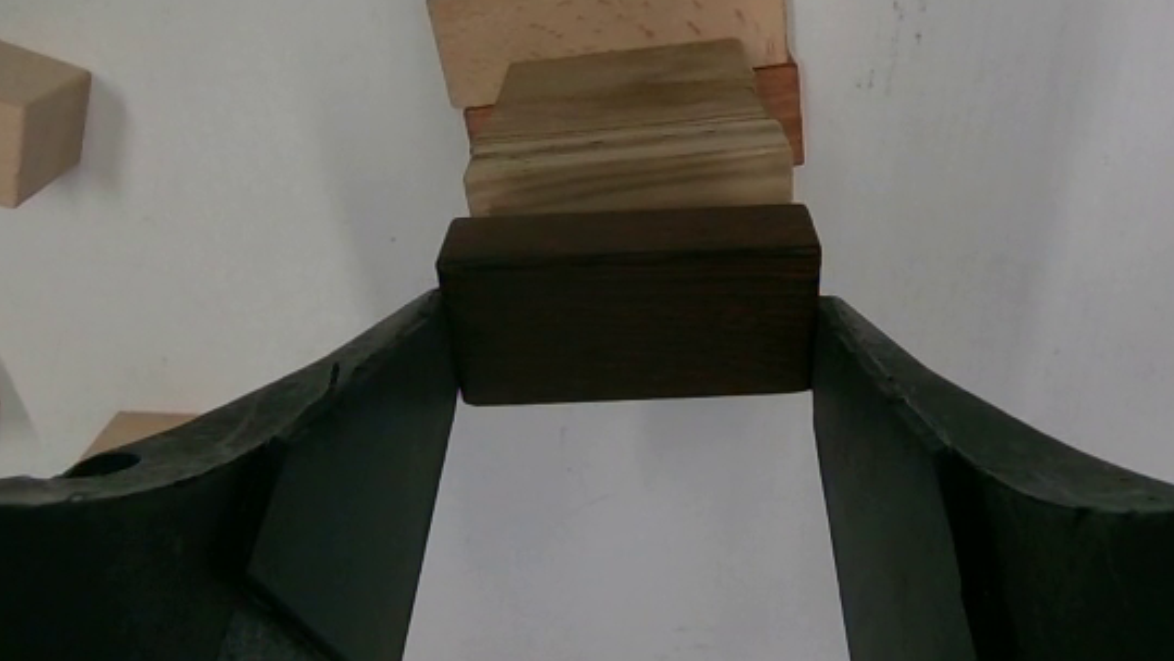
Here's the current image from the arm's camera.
Q: A pointer held at the light-tan wood block at (18, 98) should indicate the dark block at (683, 301). Which way in the image does it aim horizontally, left or right?
A: Right.
Q: If something moved straight from the lens to each object at the same pace, which trip, to the dark block at (683, 301) or the light-tan wood block at (18, 98), would be slower?
A: The light-tan wood block.
Q: If a gradient fades the image to black at its top edge, which of the light-tan wood block at (18, 98) or the dark block at (683, 301) would be dimmed more?
A: The light-tan wood block.
Q: If a robot wrongly reported which side of the light-tan wood block at (18, 98) the dark block at (683, 301) is on, what did it report, left or right?
A: Left.
